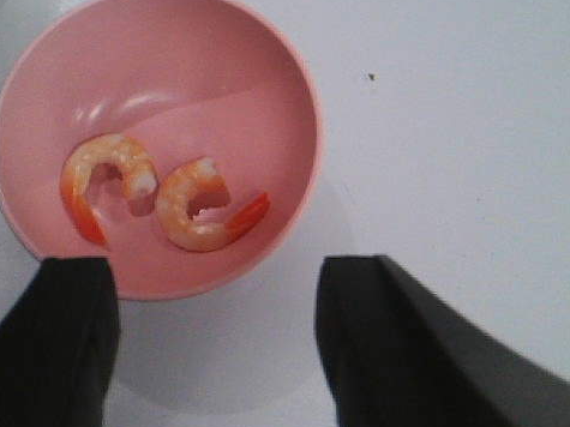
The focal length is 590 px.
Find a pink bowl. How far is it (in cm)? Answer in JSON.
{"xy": [178, 68], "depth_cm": 28.4}
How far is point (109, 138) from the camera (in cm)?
27.9
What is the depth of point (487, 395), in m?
0.067
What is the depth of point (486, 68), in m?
0.298
